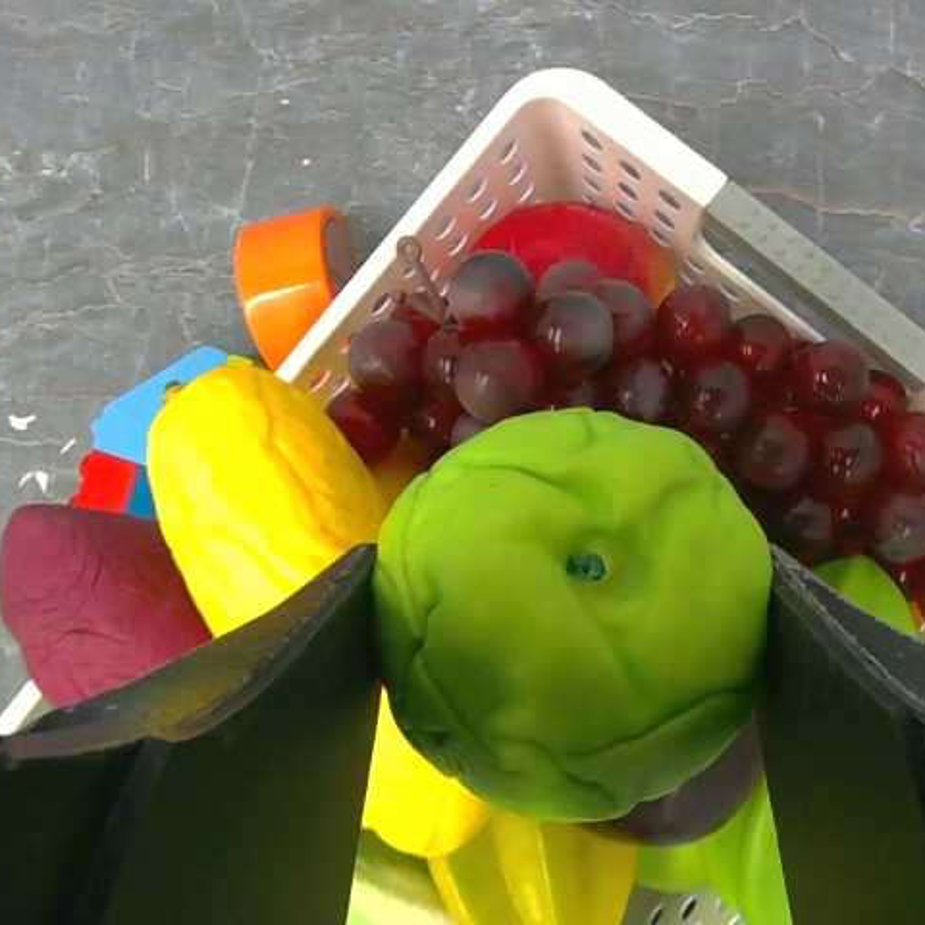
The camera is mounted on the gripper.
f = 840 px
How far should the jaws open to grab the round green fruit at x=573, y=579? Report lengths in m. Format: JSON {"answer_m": 0.057}
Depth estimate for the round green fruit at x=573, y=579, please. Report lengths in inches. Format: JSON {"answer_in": 4.5}
